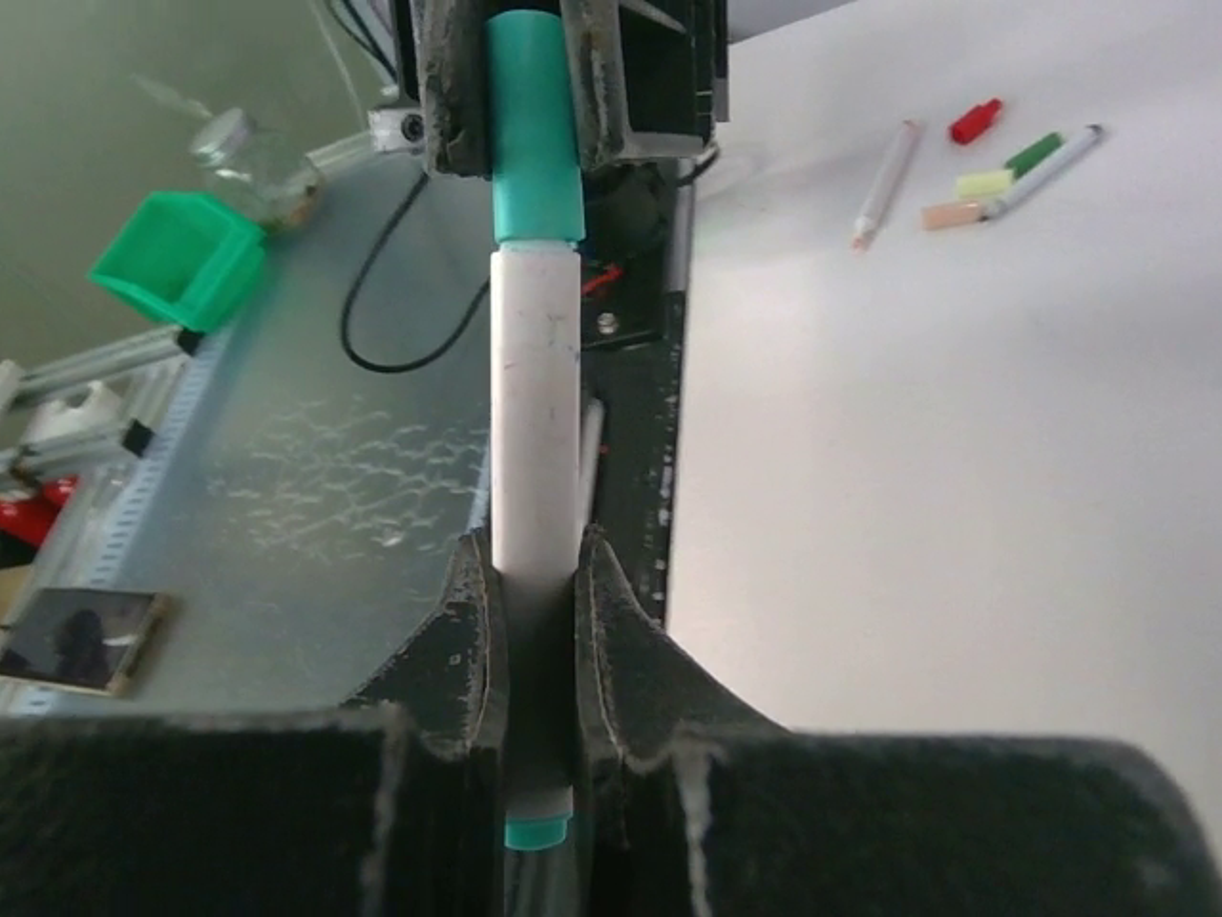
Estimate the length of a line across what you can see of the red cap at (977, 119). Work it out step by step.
Real size: about 4.0 cm
Edges: (951, 140), (1002, 102)
Apparent size = sqrt((1002 - 951)^2 + (140 - 102)^2) = 64 px
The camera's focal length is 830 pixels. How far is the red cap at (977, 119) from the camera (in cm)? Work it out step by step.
Distance from the camera = focal length * real size / apparent size = 830 * 4.0 / 64 = 51.9 cm
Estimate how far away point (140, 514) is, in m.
0.68
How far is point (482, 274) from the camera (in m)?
0.66
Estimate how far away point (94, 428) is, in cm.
77.7
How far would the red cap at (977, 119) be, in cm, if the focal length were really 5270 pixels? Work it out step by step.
Distance from the camera = focal length * real size / apparent size = 5270 * 4.0 / 64 = 329.4 cm
